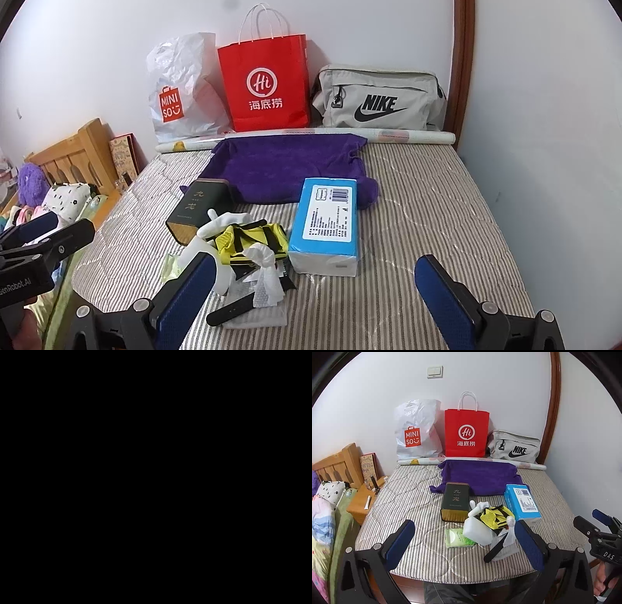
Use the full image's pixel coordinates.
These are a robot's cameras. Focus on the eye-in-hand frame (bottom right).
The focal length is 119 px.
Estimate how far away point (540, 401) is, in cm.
53.8
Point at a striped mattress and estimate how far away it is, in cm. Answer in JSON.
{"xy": [409, 499], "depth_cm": 41.0}
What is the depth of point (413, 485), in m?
0.472
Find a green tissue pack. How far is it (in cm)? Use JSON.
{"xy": [458, 538], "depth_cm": 28.4}
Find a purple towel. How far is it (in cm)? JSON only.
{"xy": [480, 475], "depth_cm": 54.6}
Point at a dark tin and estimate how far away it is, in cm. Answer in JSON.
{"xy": [455, 504], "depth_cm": 32.6}
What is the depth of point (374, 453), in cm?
67.3
